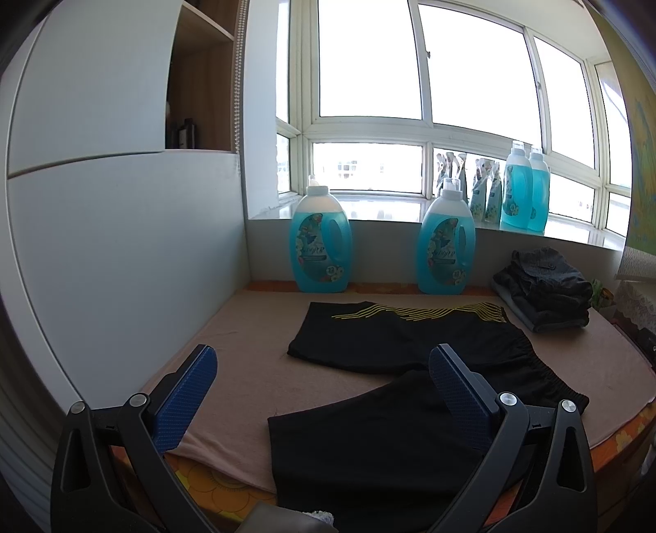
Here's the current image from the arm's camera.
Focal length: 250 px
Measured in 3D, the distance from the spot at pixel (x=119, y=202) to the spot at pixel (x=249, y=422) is 14.5 inches.
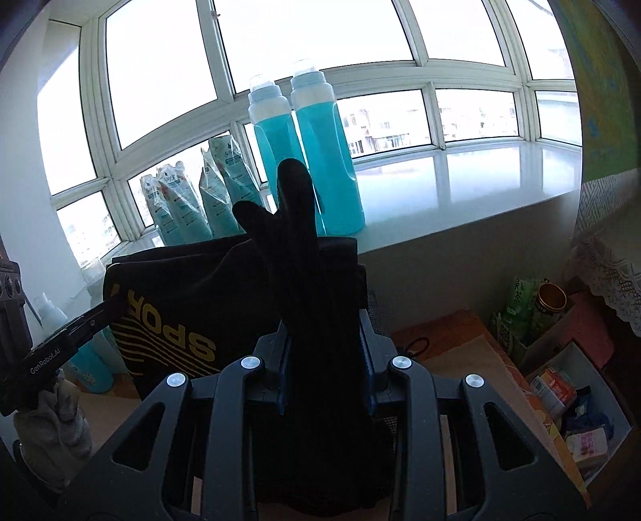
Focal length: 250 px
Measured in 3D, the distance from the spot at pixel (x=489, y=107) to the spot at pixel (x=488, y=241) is 44.9 inches.
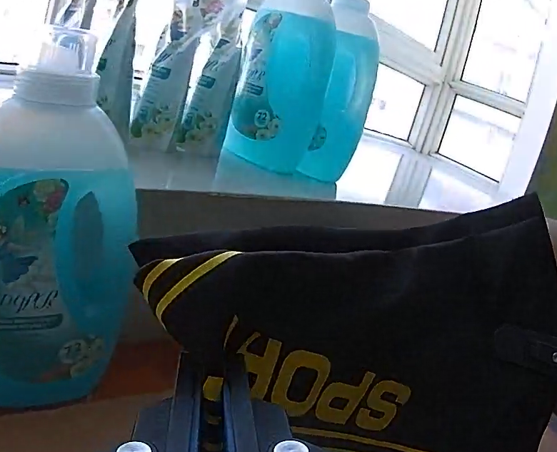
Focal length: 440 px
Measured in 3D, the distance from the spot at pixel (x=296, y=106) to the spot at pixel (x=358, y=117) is 3.8 inches.
